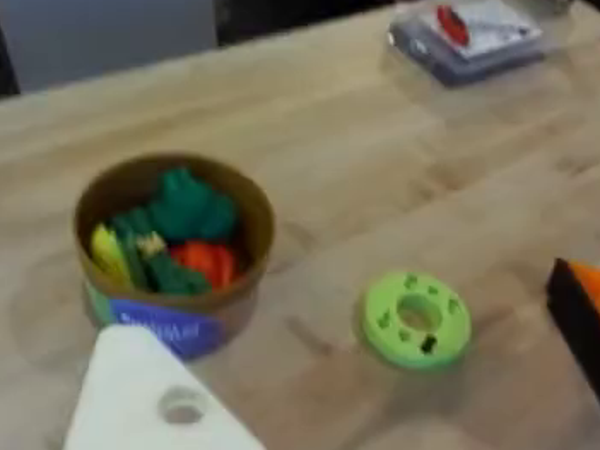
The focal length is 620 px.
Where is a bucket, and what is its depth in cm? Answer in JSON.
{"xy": [195, 322], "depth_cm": 40.7}
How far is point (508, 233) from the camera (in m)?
0.603
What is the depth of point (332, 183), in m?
0.611
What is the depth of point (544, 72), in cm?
80.3
